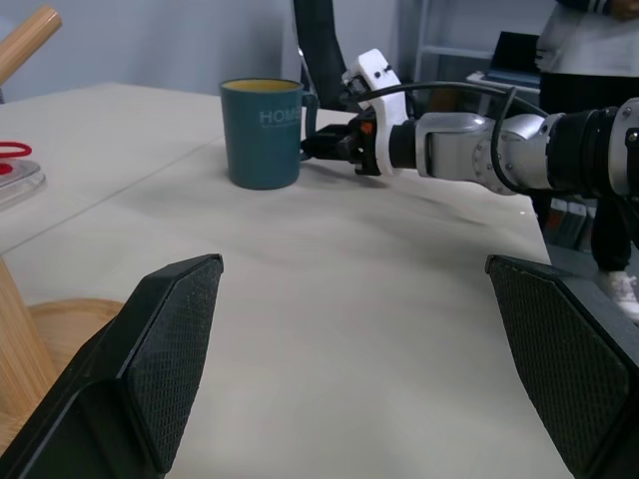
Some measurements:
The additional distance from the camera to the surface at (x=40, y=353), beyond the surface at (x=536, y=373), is 10.5 centimetres.
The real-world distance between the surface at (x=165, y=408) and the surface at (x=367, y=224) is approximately 30.7 centimetres.
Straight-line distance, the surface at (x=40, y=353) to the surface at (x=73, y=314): 5.2 centimetres.
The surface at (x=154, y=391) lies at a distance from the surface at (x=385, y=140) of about 36.4 centimetres.
